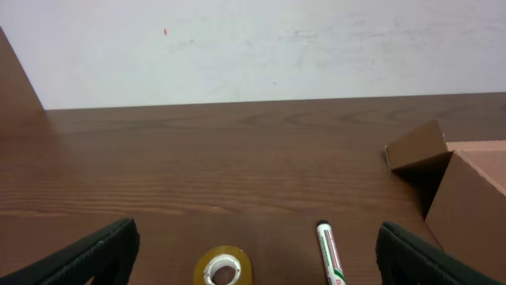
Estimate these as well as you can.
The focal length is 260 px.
How much further along its pointing direction must the tool tip go to reach the level of the marker located at (324, 229), in centimeters? Format: JSON
=> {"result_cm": 13.4}
Estimate the distance between the fingertips and the box located at (466, 216). Use centimeters. Format: JSON
=> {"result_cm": 23.6}
How far sideways, vertically and forward or back is the tape located at (225, 256) from the tool tip, in centimeters? Format: JSON Use signs: + is right and down and forward.
=> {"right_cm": -2.9, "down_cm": 13.8, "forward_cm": 10.6}
Find the left/right offset of the marker located at (324, 229) relative to the tips of the gripper. Use centimeters. Format: JSON Positive means right.
=> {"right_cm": 7.4}
